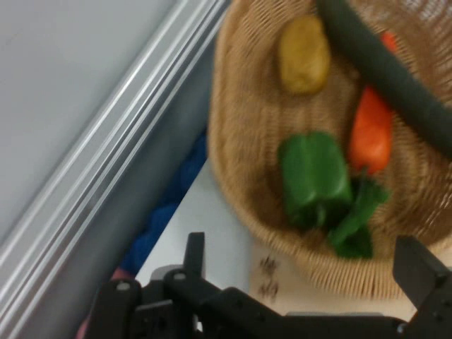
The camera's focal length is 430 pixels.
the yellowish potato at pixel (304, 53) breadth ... 6 cm
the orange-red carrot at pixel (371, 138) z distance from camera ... 43 cm
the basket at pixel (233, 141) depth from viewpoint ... 46 cm
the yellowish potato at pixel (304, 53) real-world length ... 9 cm
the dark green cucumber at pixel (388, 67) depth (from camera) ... 44 cm
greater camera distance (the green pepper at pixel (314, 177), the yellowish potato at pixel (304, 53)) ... the yellowish potato
